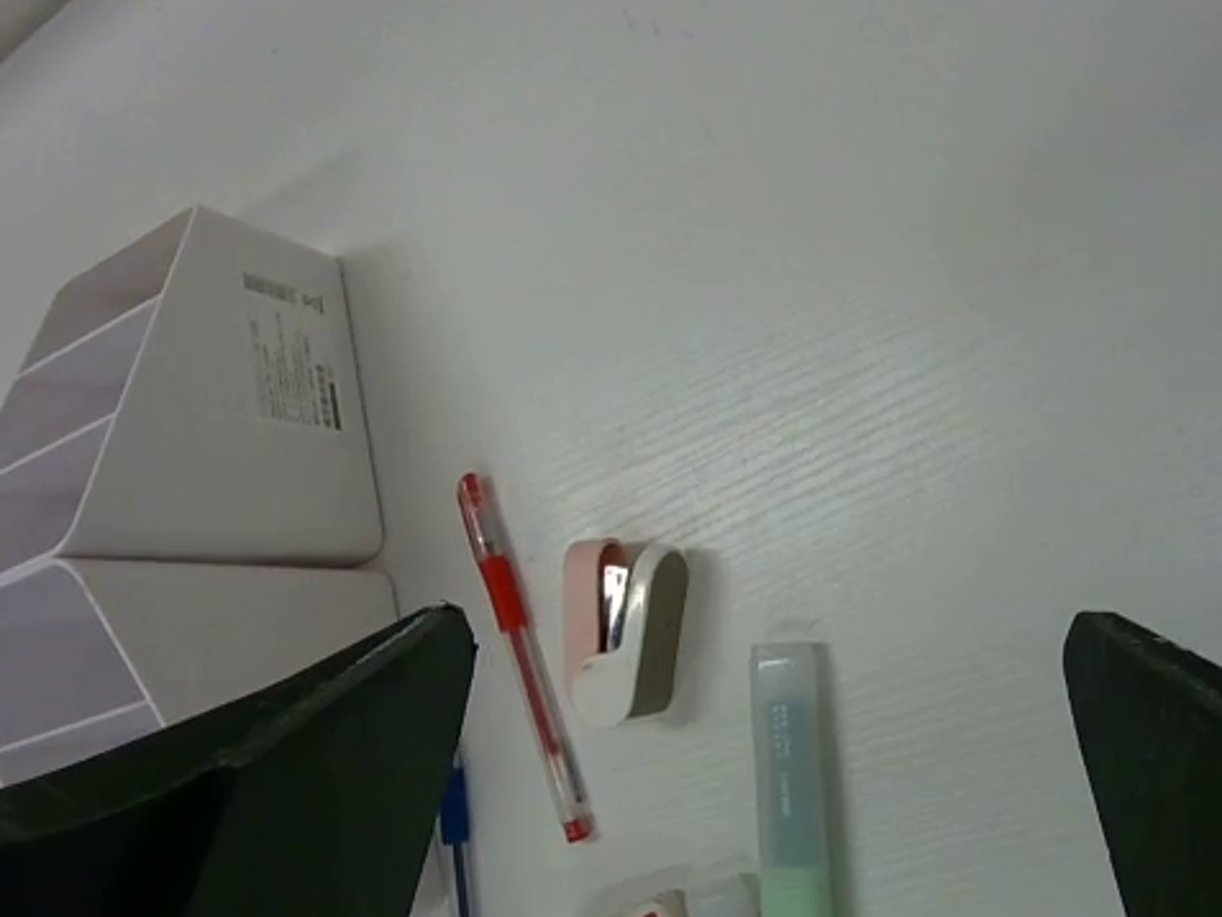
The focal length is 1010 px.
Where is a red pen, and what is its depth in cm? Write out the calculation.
Pixel: (477, 505)
Endpoints: (467, 474), (582, 838)
Span in pixels = √((582 - 467)² + (838 - 474)²) = 382 px
Actual span ≈ 14.9 cm
Depth = focal length · actual span / span in pixels = 1010 · 14.9 / 382 = 39.4 cm
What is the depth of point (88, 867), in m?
0.068
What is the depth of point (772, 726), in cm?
33.5
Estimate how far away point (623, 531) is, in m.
0.380
